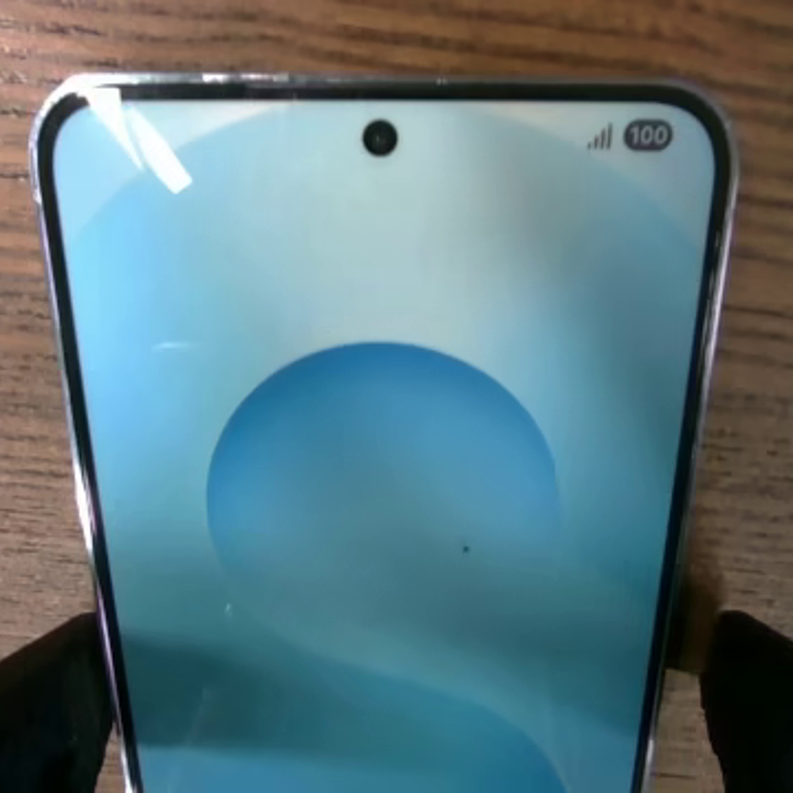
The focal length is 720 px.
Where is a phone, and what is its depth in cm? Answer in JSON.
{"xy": [386, 267], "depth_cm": 7.6}
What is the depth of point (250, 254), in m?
0.076
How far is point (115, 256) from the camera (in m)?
0.076
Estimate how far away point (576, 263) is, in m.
0.077
